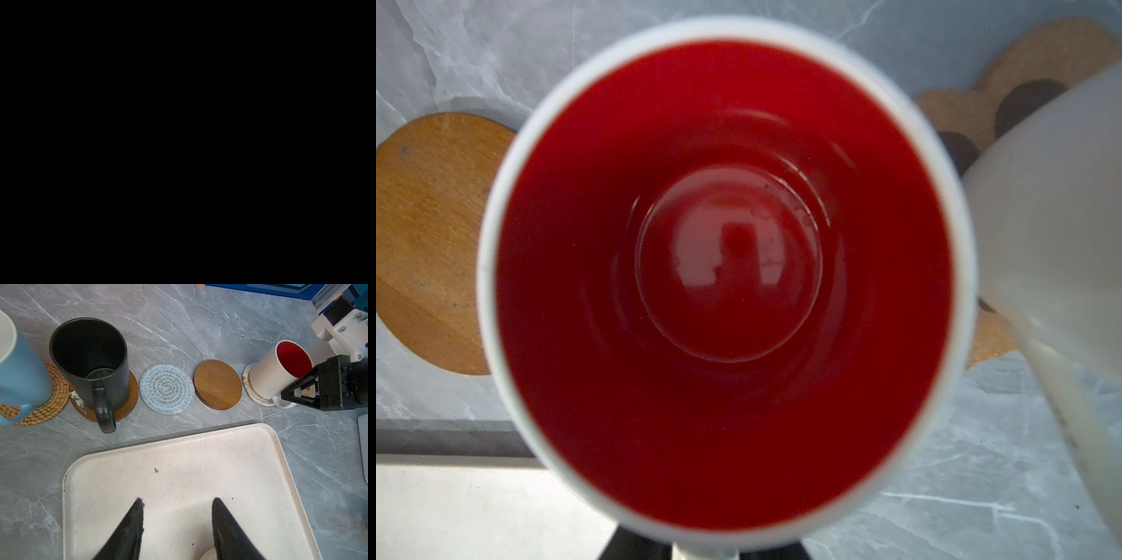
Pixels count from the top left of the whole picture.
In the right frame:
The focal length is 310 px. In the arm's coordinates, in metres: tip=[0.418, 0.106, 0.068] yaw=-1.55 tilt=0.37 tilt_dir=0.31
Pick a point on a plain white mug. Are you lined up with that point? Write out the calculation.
Plain white mug: pixel (1071, 243)
Where the gripper would land: (718, 372)
Gap right in the image ≈ 0.078 m
Gap up in the image ≈ 0.058 m
Image right, in the arm's axes = (cos(yaw), sin(yaw)) = (cos(-1.55), sin(-1.55)) = (0.021, -1.000)
Image up, in the arm's axes = (-sin(yaw), cos(yaw)) = (1.000, 0.021)
Move = gap right × image right + gap up × image up = 0.078 × (0.021, -1.000) + 0.058 × (1.000, 0.021) = (0.060, -0.077) m
Goal = tip + move = (0.418, 0.106) + (0.060, -0.077) = (0.478, 0.029) m
Distance to move = √(0.060² + (-0.077)²) = 0.098 m
Lined up (within 0.02 m)? 0.098 ≥ 0.02, so no
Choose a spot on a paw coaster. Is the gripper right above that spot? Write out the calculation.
Paw coaster: pixel (1047, 59)
Where the gripper would land: (718, 372)
Gap right in the image ≈ 0.123 m
Gap up in the image ≈ 0.120 m
Image right, in the arm's axes = (cos(yaw), sin(yaw)) = (cos(-1.55), sin(-1.55)) = (0.021, -1.000)
Image up, in the arm's axes = (-sin(yaw), cos(yaw)) = (1.000, 0.021)
Move = gap right × image right + gap up × image up = 0.123 × (0.021, -1.000) + 0.120 × (1.000, 0.021) = (0.123, -0.120) m
Goal = tip + move = (0.418, 0.106) + (0.123, -0.120) = (0.541, -0.014) m
Distance to move = √(0.123² + (-0.120)²) = 0.172 m
Lined up (within 0.02 m)? 0.172 ≥ 0.02, so no
